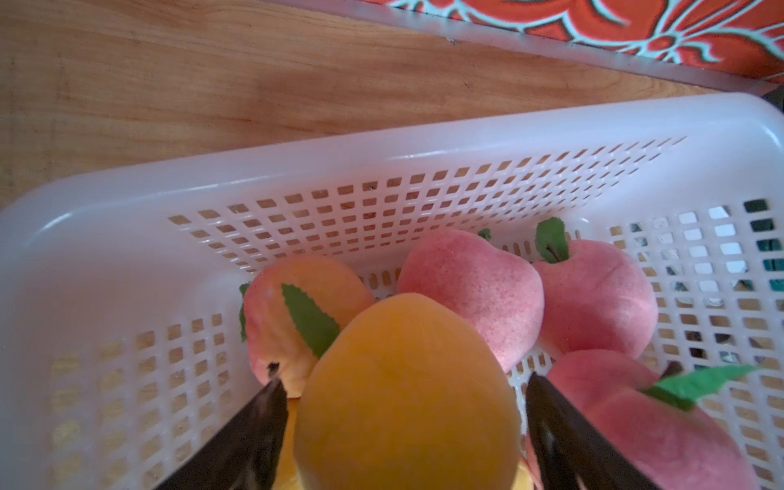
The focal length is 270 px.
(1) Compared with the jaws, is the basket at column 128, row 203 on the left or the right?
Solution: left
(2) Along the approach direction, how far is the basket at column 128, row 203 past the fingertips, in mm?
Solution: around 22 millimeters
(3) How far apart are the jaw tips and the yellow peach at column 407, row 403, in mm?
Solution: around 27 millimeters
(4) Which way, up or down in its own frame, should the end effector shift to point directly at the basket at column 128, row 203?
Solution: up
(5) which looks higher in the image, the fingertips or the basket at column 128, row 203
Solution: the basket at column 128, row 203
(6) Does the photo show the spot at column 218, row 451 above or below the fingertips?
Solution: below
